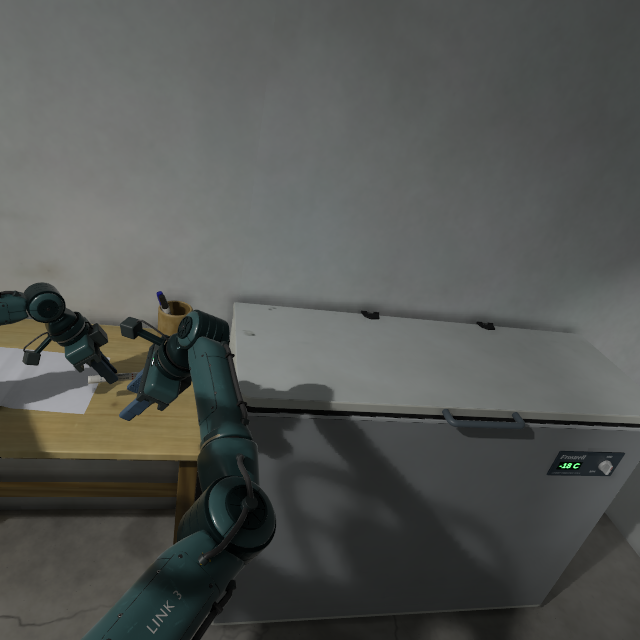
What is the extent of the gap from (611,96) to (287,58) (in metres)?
0.828

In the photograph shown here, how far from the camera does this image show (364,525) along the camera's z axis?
4.211ft

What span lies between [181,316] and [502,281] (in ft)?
3.074

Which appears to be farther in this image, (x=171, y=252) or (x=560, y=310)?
(x=560, y=310)

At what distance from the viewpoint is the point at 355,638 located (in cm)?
148.7

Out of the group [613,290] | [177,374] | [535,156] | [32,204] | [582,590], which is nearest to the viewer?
[177,374]

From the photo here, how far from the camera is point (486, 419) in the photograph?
1156 millimetres

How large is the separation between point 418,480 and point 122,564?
989 mm

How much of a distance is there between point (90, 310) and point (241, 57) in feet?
2.442

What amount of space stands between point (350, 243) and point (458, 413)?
1.732ft

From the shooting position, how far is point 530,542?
4.757 feet

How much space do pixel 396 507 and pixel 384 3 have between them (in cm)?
118.3

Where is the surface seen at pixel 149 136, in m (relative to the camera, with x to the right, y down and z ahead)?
(-0.389, -0.419, 1.130)

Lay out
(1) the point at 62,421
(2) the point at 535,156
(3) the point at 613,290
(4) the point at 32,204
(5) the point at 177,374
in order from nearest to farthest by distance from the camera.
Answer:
(5) the point at 177,374, (1) the point at 62,421, (4) the point at 32,204, (2) the point at 535,156, (3) the point at 613,290

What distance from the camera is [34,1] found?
0.973 metres

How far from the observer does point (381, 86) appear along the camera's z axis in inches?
45.52

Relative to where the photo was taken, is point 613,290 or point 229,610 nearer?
point 229,610

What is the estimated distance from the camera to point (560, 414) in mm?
1188

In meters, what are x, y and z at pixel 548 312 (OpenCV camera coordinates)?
(0.729, -0.024, 1.579)

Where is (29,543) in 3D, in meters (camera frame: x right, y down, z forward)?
(-0.908, 0.699, 1.547)

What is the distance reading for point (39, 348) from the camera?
0.928 m

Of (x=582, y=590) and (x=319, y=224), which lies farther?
(x=582, y=590)

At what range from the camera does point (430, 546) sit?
54.28 inches
